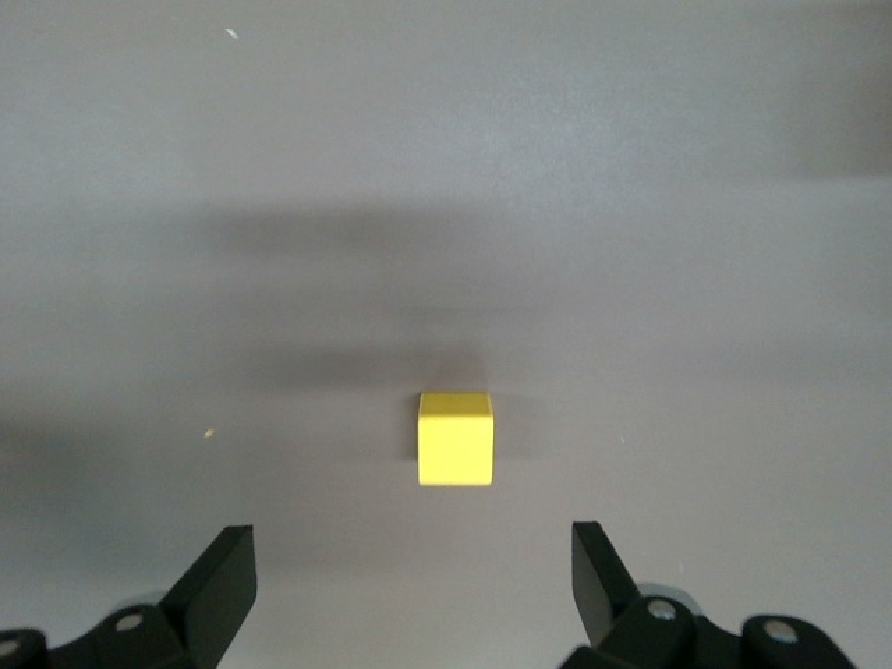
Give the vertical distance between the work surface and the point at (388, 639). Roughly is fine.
0 centimetres
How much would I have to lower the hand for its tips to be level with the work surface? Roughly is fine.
22 centimetres
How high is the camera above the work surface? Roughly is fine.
36 centimetres
